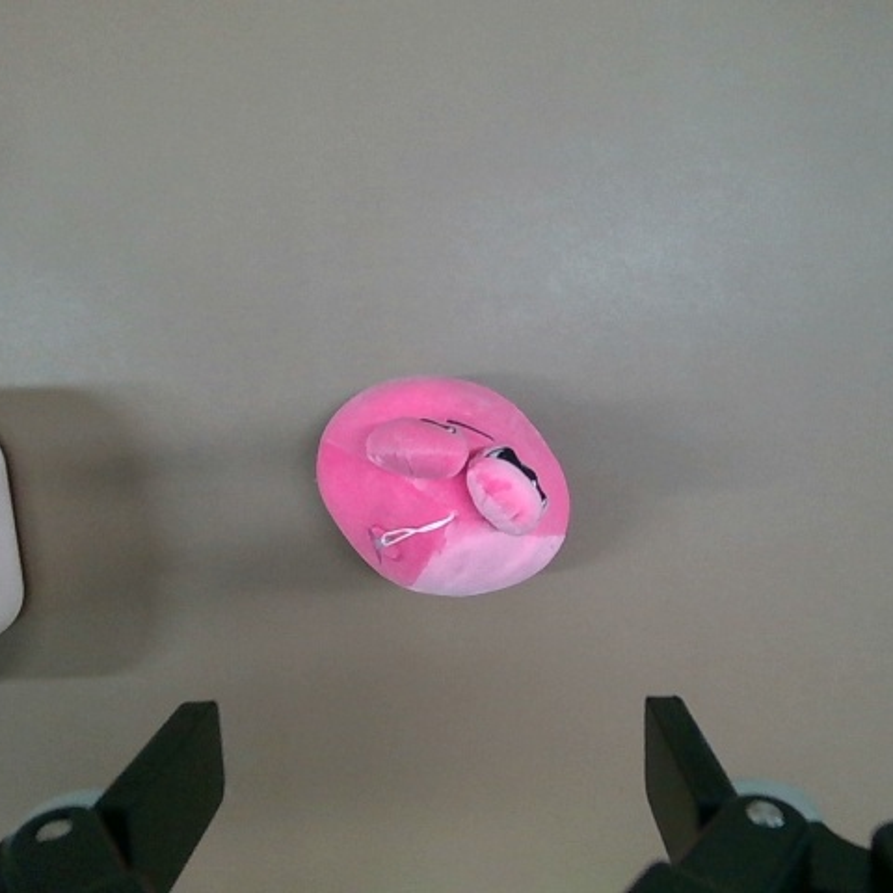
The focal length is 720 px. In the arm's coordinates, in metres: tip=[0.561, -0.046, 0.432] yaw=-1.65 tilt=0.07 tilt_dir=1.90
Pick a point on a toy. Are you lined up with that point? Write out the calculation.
Toy: pixel (441, 482)
Going straight down, the gripper lands at: (484, 490)
Gap right in the image ~ -0.026 m
Gap up in the image ~ 0.001 m
Image right, in the arm's axes = (cos(yaw), sin(yaw)) = (cos(-1.65), sin(-1.65)) = (-0.079, -0.997)
Image up, in the arm's axes = (-sin(yaw), cos(yaw)) = (0.997, -0.079)
Move = gap right * image right + gap up * image up = -0.026 * (-0.079, -0.997) + 0.001 * (0.997, -0.079) = (0.003, 0.026) m
Target = tip + move = (0.561, -0.046) + (0.003, 0.026) = (0.564, -0.020) m
Length of the move = sqrt(0.003**2 + 0.026**2) = 0.026 m
Lined up (within 0.02 m)? 0.026 >= 0.02, so no
